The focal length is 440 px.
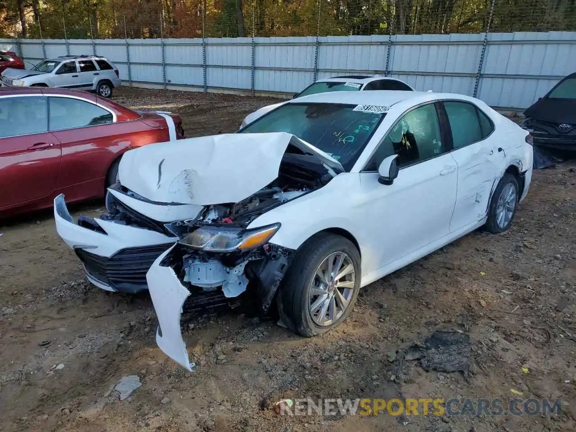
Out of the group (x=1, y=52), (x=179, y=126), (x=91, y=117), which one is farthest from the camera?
(x=1, y=52)

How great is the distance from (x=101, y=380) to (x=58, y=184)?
3.11 metres

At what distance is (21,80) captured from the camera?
15062mm

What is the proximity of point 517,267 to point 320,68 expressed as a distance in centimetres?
1386

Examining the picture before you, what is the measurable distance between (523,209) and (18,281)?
6.00m

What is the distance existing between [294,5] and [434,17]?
969 cm

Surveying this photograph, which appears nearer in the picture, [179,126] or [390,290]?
[390,290]

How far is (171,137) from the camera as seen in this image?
635 centimetres

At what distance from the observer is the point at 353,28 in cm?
1850

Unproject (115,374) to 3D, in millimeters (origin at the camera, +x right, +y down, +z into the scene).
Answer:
(-1093, 1002, 2809)

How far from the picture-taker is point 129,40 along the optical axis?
73.5 feet

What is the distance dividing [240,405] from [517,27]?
1522 cm

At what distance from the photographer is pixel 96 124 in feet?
18.2

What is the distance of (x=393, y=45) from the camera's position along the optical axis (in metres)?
15.0

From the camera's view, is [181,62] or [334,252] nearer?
[334,252]

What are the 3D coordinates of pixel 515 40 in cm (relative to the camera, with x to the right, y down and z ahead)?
(654, -503, 1273)

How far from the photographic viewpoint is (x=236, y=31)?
79.0 feet

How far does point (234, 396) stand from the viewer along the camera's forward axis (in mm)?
2629

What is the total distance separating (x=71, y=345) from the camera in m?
3.09

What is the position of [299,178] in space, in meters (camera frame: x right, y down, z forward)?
(0.09, -0.29, 3.38)

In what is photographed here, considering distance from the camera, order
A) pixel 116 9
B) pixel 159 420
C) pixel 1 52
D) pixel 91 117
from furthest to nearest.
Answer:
1. pixel 116 9
2. pixel 1 52
3. pixel 91 117
4. pixel 159 420

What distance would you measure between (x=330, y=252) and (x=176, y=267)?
102 centimetres

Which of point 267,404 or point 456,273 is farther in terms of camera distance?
point 456,273
